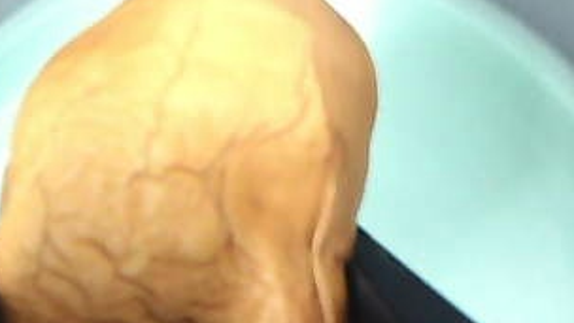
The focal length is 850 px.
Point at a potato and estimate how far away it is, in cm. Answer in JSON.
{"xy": [187, 169], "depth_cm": 10.2}
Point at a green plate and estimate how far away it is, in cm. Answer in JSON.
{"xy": [512, 189], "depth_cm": 22.0}
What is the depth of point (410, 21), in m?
0.229
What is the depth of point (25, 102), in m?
0.114
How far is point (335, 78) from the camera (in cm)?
11.2
